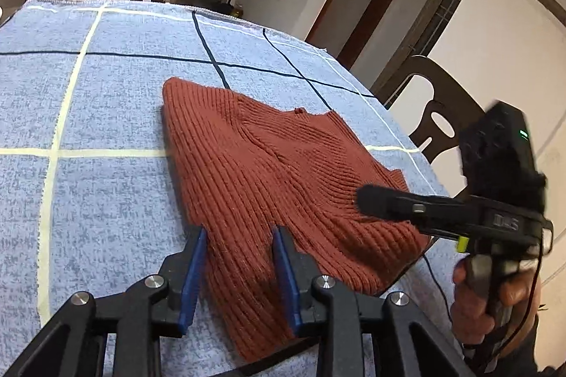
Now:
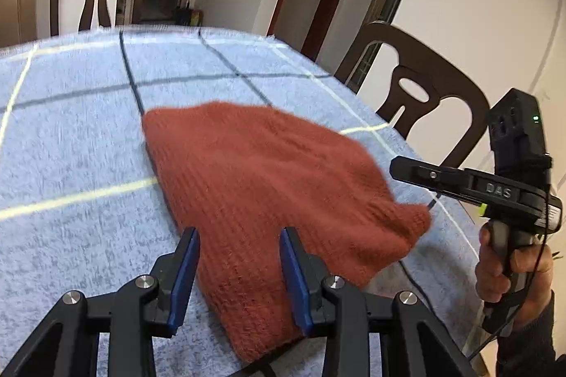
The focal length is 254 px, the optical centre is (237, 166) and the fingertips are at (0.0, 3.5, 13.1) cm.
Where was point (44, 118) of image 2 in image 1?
[126, 71]
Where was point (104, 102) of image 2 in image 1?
[189, 71]
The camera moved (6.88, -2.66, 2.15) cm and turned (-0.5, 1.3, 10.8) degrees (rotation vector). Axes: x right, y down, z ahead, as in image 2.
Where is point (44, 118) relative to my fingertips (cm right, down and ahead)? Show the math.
Same point in image 1: (126, 71)
Lens distortion: too large to triangulate
Depth by eye ~ 21.0 cm
Right of the camera ~ -20.8 cm
Down from the camera ~ -5.2 cm
From the fingertips = (right, down, depth) - fingertips = (-20.8, -5.2, 21.0) - (0.0, 3.5, 13.1) = (-20.8, -8.7, 7.9) cm
Between the fingers? no
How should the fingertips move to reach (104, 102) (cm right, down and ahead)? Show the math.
Same point in image 1: (189, 71)
Lens distortion: too large to triangulate
Depth by eye ~ 25.0 cm
Right of the camera ~ -15.0 cm
Down from the camera ~ -7.2 cm
From the fingertips = (right, down, depth) - fingertips = (-15.0, -7.2, 25.0) - (0.0, 3.5, 13.1) = (-15.0, -10.7, 11.9) cm
Between the fingers? no
